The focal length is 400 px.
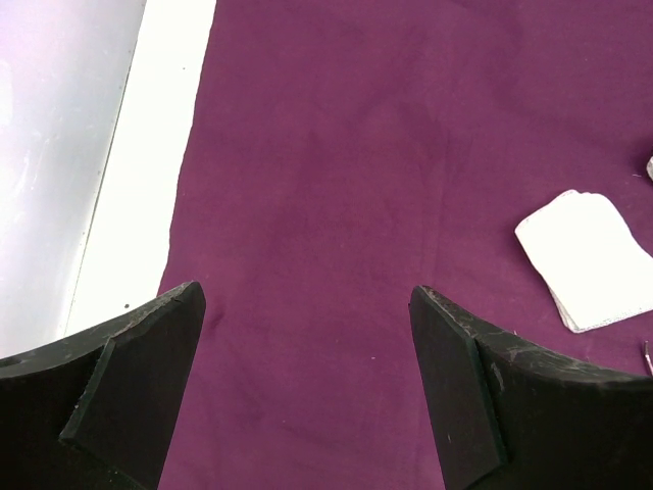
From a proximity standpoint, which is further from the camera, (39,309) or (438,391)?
(39,309)

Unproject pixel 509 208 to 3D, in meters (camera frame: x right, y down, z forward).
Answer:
(0.115, -0.024, 0.239)

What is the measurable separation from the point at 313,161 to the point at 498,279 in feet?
0.46

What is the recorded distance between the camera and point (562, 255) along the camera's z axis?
21.9 centimetres

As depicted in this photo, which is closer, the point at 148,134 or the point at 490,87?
the point at 490,87

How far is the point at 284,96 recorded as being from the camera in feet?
0.96

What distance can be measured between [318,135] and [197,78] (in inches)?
4.67

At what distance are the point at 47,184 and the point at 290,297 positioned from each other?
232 millimetres

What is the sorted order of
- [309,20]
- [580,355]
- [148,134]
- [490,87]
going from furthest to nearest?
[148,134]
[309,20]
[490,87]
[580,355]

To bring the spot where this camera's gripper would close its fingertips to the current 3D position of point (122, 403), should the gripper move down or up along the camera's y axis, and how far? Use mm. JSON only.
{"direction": "down", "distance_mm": 19}

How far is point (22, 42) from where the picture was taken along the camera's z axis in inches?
11.63

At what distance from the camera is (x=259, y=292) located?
27.3 cm

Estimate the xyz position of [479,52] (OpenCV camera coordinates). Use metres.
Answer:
(0.105, -0.128, 0.259)

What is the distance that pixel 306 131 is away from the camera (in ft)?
0.93

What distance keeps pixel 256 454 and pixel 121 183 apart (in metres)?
0.23

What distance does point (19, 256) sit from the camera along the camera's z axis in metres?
0.32

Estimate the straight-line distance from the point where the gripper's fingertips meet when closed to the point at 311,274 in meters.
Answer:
0.12

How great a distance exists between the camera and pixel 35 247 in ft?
1.07

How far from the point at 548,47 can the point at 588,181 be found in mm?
90

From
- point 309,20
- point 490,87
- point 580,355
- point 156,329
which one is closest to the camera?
point 156,329

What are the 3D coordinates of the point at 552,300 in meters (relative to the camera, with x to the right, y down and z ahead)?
(0.133, 0.029, 0.225)

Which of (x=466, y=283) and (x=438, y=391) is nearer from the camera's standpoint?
(x=438, y=391)

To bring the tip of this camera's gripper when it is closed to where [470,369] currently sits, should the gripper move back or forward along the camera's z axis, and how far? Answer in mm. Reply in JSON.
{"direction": "back", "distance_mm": 61}

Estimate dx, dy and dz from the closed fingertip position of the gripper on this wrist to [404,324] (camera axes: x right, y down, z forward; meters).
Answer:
(0.058, 0.029, 0.096)

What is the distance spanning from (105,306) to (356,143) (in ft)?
0.74

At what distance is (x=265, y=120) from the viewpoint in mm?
293

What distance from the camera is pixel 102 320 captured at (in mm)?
307
